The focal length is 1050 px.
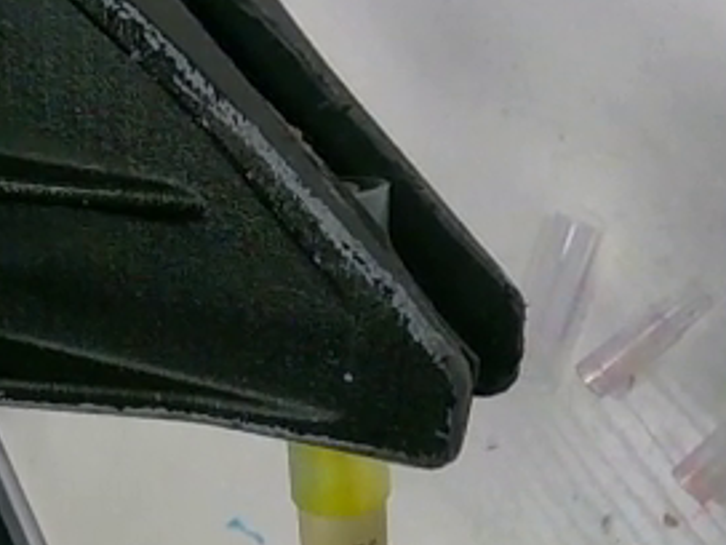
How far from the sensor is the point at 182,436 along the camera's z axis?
0.334 m

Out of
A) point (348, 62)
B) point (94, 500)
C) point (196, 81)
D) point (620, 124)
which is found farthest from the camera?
point (94, 500)

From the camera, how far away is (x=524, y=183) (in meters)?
0.271

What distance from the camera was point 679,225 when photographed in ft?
0.795

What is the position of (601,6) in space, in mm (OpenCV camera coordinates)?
(58, -64, 266)

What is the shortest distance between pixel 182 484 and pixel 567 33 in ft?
0.579

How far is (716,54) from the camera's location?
24.5cm

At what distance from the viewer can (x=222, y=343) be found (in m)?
0.107

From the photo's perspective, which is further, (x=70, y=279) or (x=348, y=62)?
(x=348, y=62)

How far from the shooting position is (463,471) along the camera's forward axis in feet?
0.869

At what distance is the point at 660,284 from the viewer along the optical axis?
0.242 m

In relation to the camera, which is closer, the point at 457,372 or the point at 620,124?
the point at 457,372

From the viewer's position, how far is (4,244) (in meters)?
0.110

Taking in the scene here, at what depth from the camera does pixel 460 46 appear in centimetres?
29.2

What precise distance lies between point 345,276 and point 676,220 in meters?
0.159

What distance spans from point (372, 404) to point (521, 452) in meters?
0.159

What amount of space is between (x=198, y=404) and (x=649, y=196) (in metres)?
0.164

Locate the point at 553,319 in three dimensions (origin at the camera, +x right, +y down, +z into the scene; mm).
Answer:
(46, 12, 257)

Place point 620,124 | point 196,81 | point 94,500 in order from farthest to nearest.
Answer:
point 94,500
point 620,124
point 196,81

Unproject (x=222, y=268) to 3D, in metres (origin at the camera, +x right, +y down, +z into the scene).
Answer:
(-0.014, 0.000, 0.104)

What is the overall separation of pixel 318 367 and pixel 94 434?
27.6 centimetres

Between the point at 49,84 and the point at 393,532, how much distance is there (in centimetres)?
19.6
